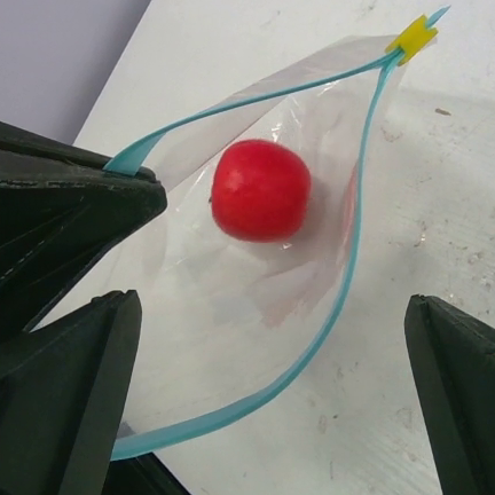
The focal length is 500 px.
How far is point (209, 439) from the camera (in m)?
0.389
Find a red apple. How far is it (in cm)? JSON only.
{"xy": [262, 180], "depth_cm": 34.2}
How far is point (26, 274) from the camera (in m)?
0.154
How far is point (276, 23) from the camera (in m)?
0.467
